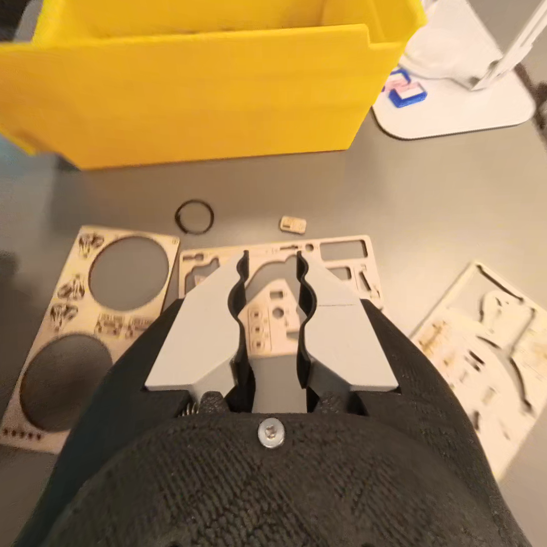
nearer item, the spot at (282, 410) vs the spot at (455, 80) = spot at (282, 410)
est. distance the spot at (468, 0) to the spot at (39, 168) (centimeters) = 54.4
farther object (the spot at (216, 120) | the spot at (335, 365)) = spot at (216, 120)
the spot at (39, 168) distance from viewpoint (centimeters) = 22.4
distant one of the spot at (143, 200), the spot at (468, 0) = spot at (468, 0)
